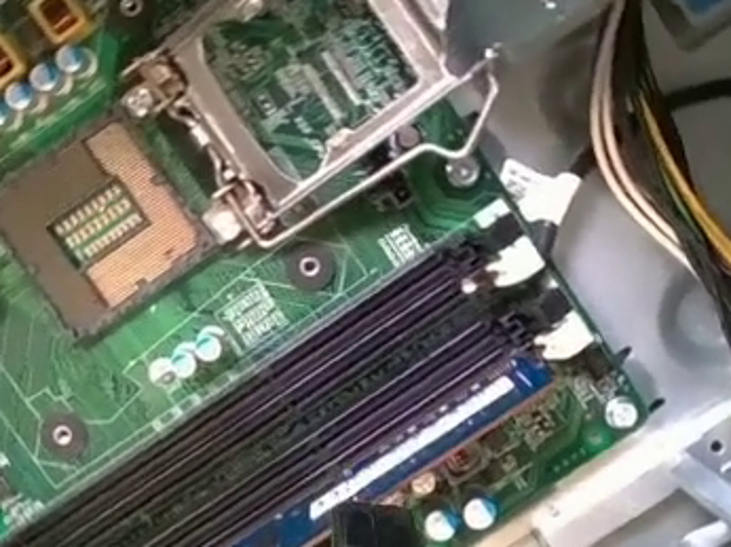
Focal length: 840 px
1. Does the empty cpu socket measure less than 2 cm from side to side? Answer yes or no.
no
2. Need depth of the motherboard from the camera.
21 cm from the camera.
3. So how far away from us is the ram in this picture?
I'd estimate 20 cm.
